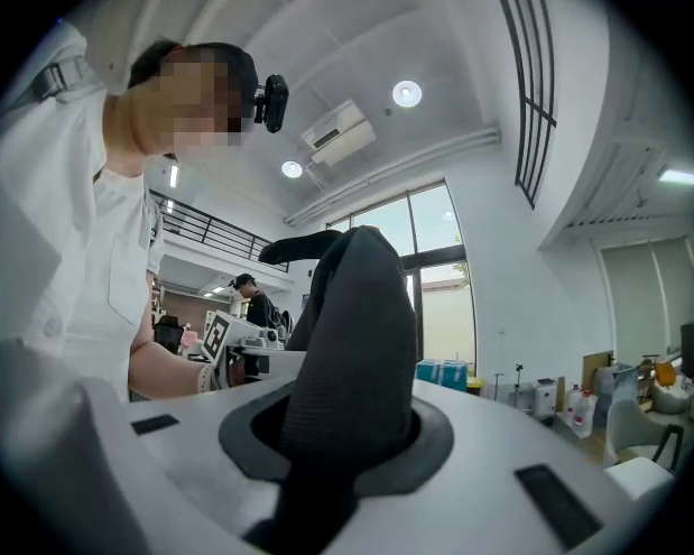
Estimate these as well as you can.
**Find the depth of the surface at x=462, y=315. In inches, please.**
93.1 in

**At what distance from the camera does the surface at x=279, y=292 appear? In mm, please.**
4786 mm

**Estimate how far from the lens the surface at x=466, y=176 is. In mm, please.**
2551 mm

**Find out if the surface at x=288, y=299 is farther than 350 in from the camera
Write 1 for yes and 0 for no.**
0

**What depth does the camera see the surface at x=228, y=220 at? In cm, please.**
345.4 cm

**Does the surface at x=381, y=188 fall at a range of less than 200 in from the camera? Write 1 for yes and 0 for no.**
1

